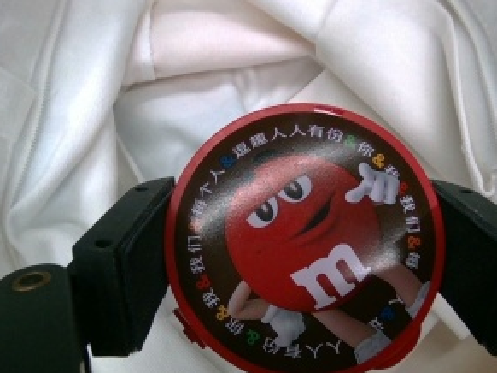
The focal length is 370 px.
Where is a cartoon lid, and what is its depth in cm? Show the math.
Pixel: (303, 238)
Opposite edges: (166, 244), (443, 244)
Size in the image = 443 - 166 = 277 px
Physical size ≈ 6.6 cm
Depth = focal length · physical size / size in the image = 370 · 6.6 / 277 = 8.8 cm
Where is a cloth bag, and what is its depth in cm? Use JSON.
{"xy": [93, 86], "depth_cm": 17.1}
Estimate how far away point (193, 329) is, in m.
0.086
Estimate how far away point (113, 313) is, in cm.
7.2
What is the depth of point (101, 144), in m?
0.174
